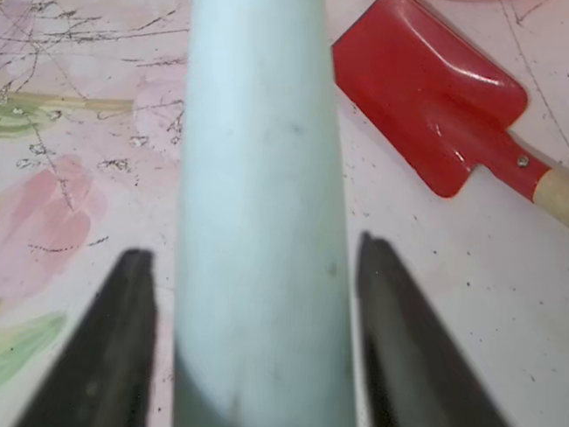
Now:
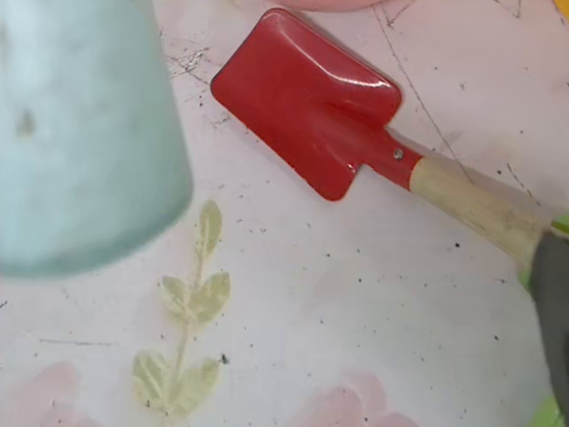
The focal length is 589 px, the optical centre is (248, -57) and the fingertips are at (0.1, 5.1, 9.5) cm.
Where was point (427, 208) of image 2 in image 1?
[552, 223]
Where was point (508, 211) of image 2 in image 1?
out of view
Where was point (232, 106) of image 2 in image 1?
[340, 82]
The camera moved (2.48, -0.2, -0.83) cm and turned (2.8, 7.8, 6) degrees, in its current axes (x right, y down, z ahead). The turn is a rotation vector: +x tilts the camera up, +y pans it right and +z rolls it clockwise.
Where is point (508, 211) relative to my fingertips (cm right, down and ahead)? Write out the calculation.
Same point in image 1: out of view, so can't triangulate
Estimated depth ~ 25.1 cm
Right of the camera ~ 11.1 cm
Down from the camera ~ 10.7 cm
From the fingertips = (right, down, depth) - fingertips = (11.1, 10.7, 25.1) - (0.1, 5.1, 9.5) = (11.0, 5.6, 15.6) cm
Between the fingers? no
